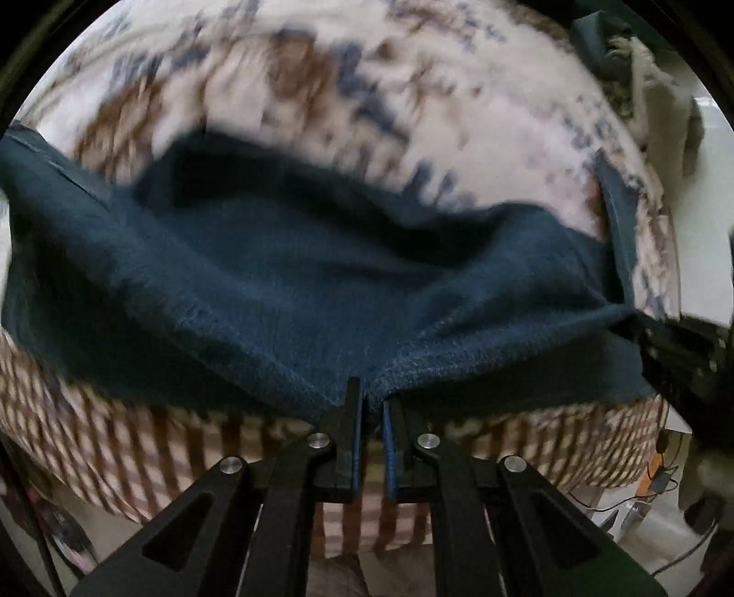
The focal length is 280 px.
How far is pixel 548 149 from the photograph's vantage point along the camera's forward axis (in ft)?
0.755

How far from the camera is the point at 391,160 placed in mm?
219

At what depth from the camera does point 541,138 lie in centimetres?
22.8

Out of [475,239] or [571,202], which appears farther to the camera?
[571,202]

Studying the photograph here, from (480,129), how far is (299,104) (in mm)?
174

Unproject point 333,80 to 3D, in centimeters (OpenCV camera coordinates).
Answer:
(-3.5, -22.8, 20.8)

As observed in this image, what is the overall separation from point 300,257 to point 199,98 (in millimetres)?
222

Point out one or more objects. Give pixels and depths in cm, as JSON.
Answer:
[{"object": "cream bedcover", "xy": [482, 106], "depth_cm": 21.5}]

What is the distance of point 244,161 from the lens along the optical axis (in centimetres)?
18.6

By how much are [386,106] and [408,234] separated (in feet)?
0.461

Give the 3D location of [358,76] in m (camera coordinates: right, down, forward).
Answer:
(-0.010, -0.235, 0.210)

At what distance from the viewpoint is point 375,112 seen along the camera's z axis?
214mm

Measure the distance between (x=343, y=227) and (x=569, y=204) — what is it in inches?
10.65

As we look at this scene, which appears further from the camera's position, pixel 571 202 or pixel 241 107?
pixel 571 202

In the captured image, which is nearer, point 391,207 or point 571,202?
point 391,207

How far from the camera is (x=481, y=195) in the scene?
9.24 inches

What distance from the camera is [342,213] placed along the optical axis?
0.641 feet

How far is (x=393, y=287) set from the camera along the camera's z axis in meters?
0.183
